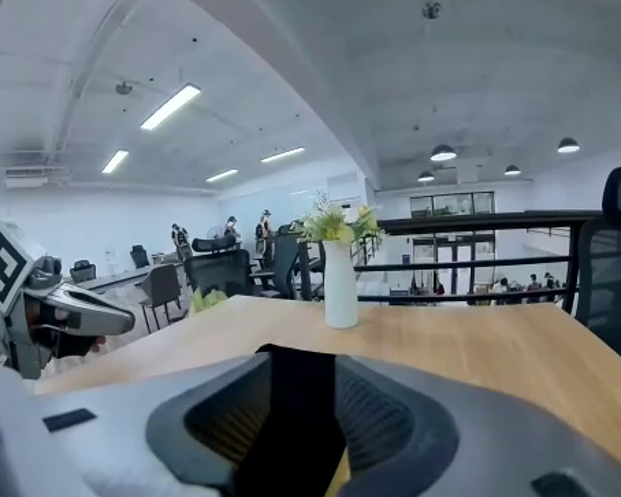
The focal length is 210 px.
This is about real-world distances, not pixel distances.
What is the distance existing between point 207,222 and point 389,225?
21.614ft

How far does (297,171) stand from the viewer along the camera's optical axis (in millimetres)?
5431

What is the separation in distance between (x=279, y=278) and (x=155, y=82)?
3.483m

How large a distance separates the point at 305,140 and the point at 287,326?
16.610 feet

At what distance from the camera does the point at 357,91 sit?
10.316ft

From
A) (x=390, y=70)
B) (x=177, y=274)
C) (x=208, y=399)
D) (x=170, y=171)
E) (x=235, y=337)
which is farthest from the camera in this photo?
(x=170, y=171)

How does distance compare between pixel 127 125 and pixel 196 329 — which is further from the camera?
pixel 127 125

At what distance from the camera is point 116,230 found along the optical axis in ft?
13.112

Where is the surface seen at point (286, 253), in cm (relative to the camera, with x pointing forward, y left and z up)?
(200.5, 23.4, -5.5)

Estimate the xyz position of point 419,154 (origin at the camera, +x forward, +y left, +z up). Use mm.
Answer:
(5292, -3132, 2708)

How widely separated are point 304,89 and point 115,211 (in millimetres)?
5516

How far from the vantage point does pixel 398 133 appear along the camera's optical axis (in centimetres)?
444.4

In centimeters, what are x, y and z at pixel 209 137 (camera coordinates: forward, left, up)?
(419.1, 232.8, 260.8)

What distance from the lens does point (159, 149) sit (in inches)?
159.17

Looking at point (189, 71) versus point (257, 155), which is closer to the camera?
point (189, 71)

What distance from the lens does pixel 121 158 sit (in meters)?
2.898

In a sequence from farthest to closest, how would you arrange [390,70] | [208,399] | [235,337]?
1. [390,70]
2. [235,337]
3. [208,399]

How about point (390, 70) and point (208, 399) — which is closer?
point (208, 399)

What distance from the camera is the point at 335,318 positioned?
529 millimetres

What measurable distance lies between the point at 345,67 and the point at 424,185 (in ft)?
14.781

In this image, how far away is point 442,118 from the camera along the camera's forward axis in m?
3.688

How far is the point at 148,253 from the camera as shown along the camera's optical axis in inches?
184.23

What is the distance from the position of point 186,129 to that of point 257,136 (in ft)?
5.435
